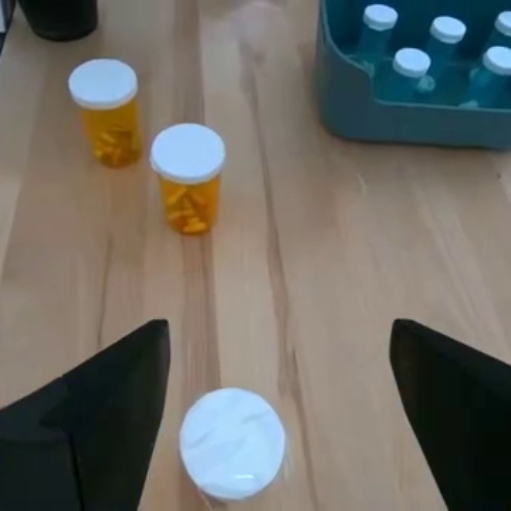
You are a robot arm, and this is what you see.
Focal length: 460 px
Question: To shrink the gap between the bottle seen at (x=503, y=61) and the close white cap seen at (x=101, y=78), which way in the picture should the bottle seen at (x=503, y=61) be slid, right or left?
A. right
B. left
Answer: B

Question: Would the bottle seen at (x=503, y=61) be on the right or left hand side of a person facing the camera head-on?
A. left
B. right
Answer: A

